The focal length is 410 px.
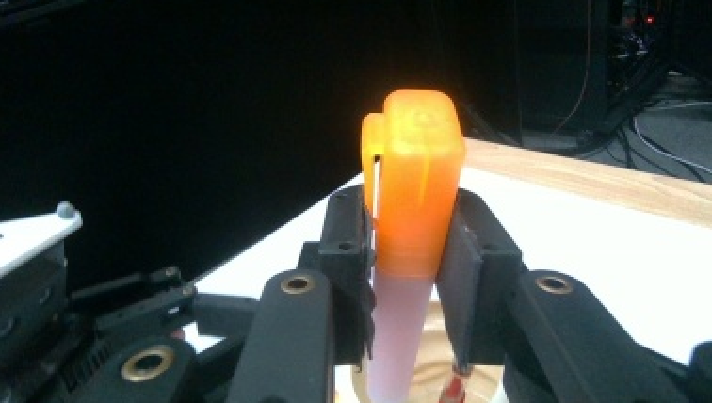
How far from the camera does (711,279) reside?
30.7cm

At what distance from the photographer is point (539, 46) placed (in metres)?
1.381

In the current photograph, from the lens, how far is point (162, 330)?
210 mm

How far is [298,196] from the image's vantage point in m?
1.147

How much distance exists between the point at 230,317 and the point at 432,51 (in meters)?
1.345

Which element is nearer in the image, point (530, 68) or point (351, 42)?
point (351, 42)

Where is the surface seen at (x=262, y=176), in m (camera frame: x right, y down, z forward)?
(-0.241, -0.066, 1.065)

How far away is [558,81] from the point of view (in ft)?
4.611

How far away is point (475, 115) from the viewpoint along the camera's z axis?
158.5 cm

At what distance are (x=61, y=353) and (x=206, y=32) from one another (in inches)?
34.70

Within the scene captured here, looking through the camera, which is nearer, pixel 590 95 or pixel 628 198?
pixel 628 198

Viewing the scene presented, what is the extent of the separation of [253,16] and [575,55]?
1030 mm

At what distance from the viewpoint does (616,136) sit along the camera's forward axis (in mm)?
1581

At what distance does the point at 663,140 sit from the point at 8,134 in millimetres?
1922

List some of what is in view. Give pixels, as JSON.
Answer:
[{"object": "orange cap", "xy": [411, 247]}]

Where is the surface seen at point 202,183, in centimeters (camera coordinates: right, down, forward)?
(-36.4, -4.3, 97.6)

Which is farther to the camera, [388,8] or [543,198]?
[388,8]

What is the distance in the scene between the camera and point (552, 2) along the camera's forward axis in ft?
4.213
